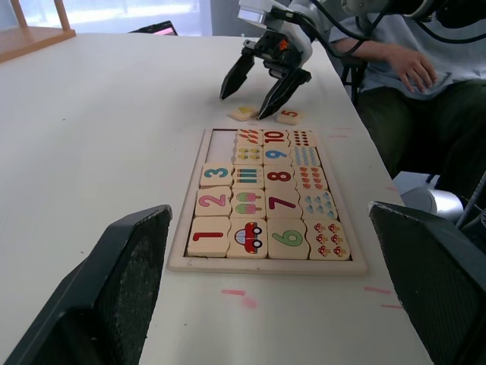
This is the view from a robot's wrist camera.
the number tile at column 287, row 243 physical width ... 26 mm.
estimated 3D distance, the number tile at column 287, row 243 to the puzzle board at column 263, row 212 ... 34 mm.
